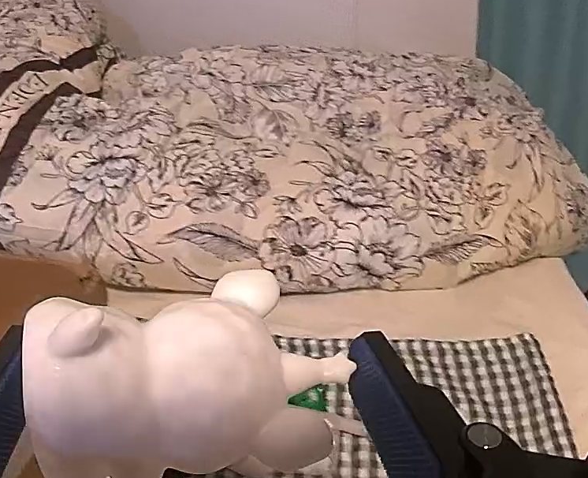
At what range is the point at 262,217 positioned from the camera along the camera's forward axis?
2.173 ft

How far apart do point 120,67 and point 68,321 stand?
3.397 feet

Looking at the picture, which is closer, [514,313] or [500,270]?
[514,313]

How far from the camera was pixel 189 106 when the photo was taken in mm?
760

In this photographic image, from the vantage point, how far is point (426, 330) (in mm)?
619

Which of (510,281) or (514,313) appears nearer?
(514,313)

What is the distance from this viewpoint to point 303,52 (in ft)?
3.017

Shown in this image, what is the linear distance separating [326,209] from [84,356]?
23.39 inches

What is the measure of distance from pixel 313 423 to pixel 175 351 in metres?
0.039

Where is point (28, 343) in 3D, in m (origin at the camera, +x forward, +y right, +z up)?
(0.089, -0.054, -0.023)

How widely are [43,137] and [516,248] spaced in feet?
2.433

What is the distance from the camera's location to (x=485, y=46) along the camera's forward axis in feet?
3.931

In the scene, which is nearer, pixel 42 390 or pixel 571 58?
pixel 42 390

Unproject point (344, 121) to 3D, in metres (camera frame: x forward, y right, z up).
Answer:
(0.834, 0.091, 0.202)

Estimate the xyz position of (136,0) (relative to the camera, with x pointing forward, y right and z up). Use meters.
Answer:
(1.207, -0.424, 0.676)

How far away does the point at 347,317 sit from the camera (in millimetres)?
648

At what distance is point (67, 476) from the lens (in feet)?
0.320

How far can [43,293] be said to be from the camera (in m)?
0.485

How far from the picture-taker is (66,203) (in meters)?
0.629

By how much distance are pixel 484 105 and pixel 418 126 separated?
0.153 metres

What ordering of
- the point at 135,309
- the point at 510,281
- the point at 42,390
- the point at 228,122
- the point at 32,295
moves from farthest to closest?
the point at 228,122
the point at 510,281
the point at 135,309
the point at 32,295
the point at 42,390

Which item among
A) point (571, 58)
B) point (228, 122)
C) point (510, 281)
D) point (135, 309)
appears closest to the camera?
point (135, 309)

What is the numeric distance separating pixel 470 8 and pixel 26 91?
109.0cm
